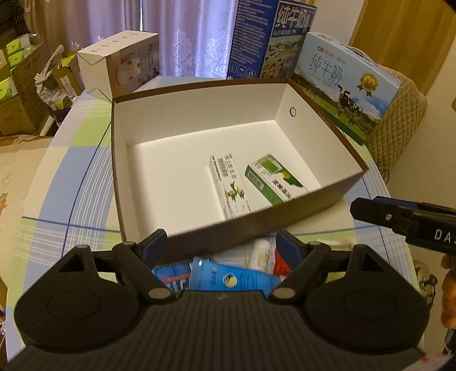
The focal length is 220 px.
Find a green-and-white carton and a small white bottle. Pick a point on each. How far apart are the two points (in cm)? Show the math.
Green-and-white carton: at (278, 184), depth ≈ 32.9 cm
Small white bottle: at (258, 262), depth ≈ 26.8 cm
Difference across the image ≈ 10.8 cm
Depth difference = 32.9 − 26.8 = 6.1 cm
Total distance = √(difference across the image² + depth difference²) = √(10.8² + 6.1²) = 12.4 cm
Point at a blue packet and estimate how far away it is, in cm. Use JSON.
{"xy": [209, 276], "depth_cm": 23.7}
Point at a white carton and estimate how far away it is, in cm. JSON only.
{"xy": [119, 63], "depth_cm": 38.4}
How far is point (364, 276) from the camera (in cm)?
6.2
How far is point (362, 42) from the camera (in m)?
0.452
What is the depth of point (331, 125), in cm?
30.8
